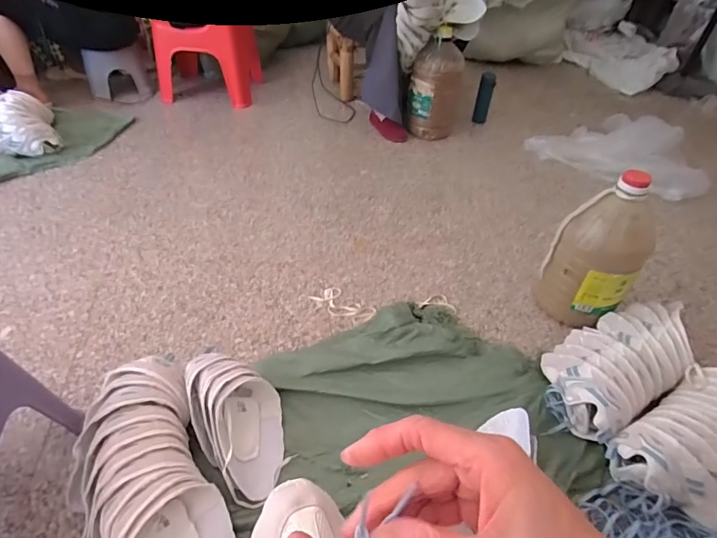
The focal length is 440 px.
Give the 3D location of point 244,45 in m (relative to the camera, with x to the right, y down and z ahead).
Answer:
(-0.519, -1.016, 1.988)

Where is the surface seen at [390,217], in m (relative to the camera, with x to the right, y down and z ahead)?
(0.109, -0.179, 1.512)

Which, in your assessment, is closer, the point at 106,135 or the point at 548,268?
the point at 548,268

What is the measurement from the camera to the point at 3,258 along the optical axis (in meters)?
1.285

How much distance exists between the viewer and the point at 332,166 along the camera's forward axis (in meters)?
1.721

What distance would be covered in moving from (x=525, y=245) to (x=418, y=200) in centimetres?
40.0

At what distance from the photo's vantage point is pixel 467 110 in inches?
79.42

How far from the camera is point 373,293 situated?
4.128 feet

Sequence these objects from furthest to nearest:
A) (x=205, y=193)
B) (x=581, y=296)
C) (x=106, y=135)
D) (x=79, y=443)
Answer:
(x=106, y=135) > (x=205, y=193) > (x=581, y=296) > (x=79, y=443)

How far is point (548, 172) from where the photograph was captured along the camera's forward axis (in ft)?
5.702

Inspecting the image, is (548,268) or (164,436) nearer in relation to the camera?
(164,436)

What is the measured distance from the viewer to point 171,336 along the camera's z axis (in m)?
1.109

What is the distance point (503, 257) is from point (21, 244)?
1487 mm

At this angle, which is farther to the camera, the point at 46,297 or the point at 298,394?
the point at 46,297

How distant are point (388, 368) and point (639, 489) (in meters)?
0.561

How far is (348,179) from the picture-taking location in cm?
165.8

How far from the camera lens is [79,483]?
2.451 feet

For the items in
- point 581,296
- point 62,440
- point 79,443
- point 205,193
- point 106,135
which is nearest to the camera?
point 79,443

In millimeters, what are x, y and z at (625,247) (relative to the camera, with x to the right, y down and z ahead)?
(612, -50, 1004)

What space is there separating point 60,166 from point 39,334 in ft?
2.730

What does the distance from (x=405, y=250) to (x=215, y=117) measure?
1199 millimetres

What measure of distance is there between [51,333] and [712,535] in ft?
5.002

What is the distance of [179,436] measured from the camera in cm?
82.3
